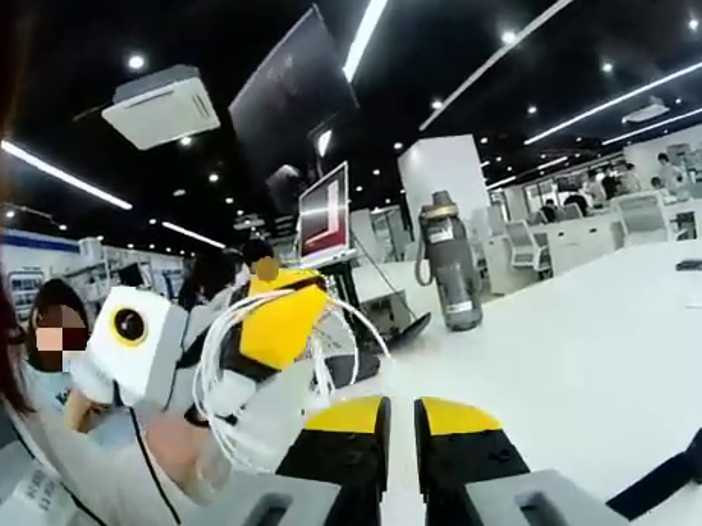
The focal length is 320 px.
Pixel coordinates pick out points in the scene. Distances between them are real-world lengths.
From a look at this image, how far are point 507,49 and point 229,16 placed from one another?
8.531 ft

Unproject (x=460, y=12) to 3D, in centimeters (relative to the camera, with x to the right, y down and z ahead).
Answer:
(83.6, -215.3, 202.1)

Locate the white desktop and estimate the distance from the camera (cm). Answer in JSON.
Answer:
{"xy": [632, 354], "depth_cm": 23.6}

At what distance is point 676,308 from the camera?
0.27 metres

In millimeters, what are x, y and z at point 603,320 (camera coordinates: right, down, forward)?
(357, 86, 351)

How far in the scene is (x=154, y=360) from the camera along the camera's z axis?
0.18m

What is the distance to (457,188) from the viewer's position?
4510mm

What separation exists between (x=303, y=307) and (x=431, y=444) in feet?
0.30

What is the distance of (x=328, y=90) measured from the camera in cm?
75.1

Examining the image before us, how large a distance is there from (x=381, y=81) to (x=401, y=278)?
7.414ft

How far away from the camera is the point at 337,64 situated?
2.296ft

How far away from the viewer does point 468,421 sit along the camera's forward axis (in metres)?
0.09

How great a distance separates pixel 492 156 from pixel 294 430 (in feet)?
18.09

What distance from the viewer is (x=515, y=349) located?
0.38 metres

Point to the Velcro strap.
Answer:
(670, 468)

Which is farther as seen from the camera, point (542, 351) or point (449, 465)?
point (542, 351)

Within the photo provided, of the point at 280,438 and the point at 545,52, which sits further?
the point at 545,52

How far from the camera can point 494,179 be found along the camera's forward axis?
4.93 meters

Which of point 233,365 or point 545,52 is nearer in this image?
point 233,365
